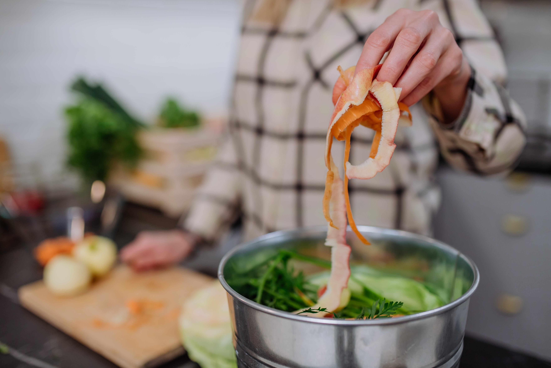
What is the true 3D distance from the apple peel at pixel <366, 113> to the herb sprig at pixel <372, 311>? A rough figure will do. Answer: Close to 154 mm.
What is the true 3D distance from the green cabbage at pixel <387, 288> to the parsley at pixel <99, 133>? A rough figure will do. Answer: Close to 872 mm.
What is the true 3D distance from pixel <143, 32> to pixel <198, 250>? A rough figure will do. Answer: Close to 794 mm.
